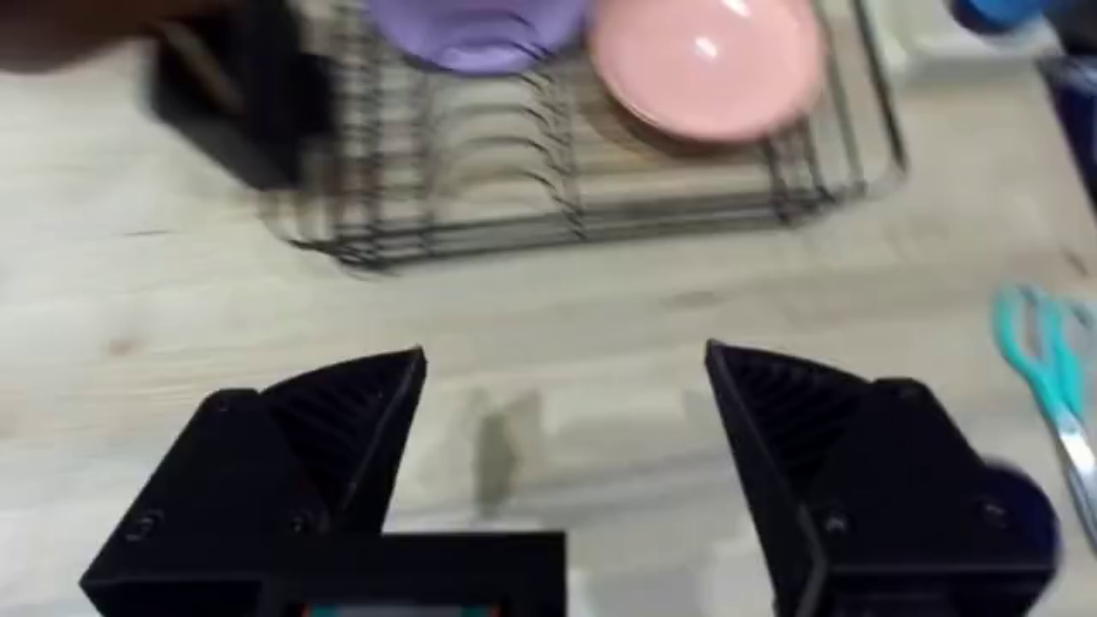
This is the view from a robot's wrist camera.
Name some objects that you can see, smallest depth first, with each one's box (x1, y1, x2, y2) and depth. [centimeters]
1. teal scissors: [994, 285, 1097, 550], 46.9 cm
2. white plastic container: [866, 0, 1061, 84], 48.3 cm
3. black wire dish rack: [264, 0, 907, 271], 48.7 cm
4. pink bowl: [590, 0, 824, 142], 49.6 cm

